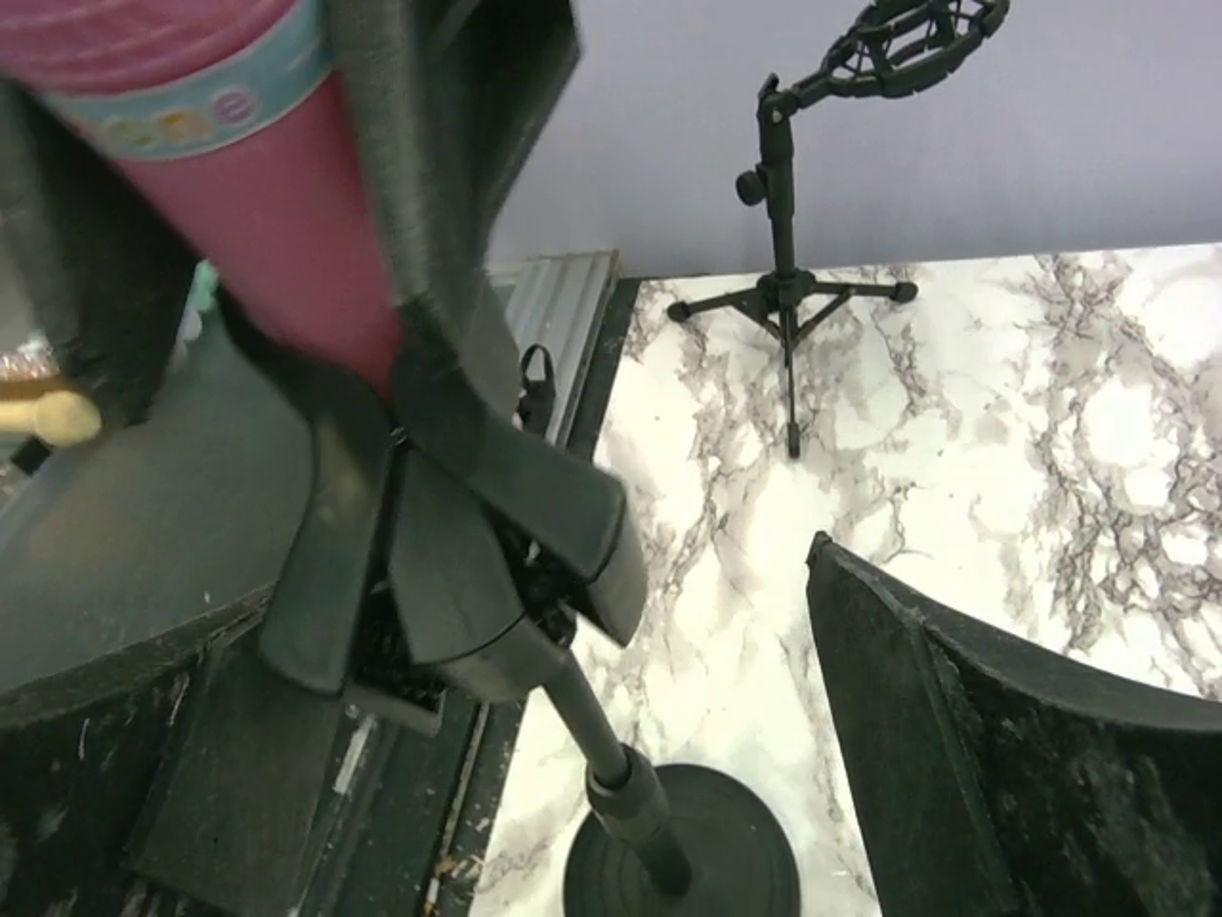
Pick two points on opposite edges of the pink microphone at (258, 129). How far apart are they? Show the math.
Real span ≈ 2.6 cm
Opposite edges: (170, 218), (331, 58)
Span in pixels = √((331 - 170)² + (218 - 58)²) = 227 px
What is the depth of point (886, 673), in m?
0.10
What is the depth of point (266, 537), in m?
0.57
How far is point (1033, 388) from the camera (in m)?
0.51
